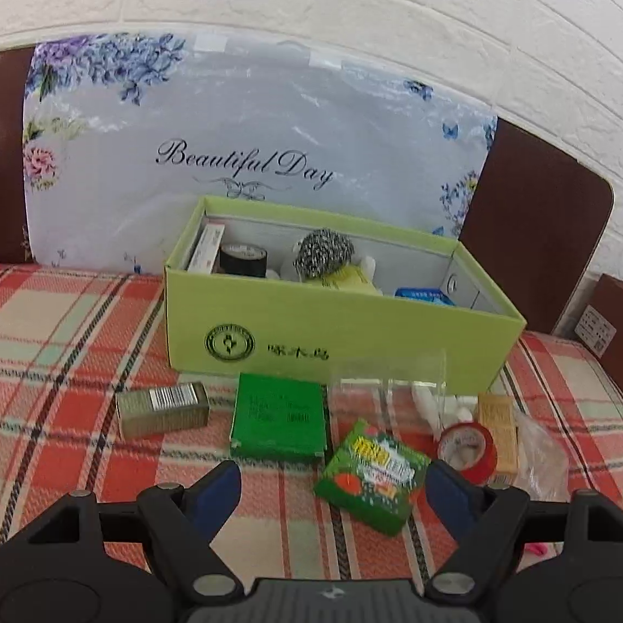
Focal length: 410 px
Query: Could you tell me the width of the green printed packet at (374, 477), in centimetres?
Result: Approx. 5.6 centimetres.
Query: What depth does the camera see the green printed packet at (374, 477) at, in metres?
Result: Approx. 0.246 metres.
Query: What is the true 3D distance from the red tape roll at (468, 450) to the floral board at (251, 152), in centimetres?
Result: Approx. 31.9 centimetres.
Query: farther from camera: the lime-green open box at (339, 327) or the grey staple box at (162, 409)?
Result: The lime-green open box.
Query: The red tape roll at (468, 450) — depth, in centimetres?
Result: Approx. 26.7 centimetres.
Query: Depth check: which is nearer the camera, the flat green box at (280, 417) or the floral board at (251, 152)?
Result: The flat green box.
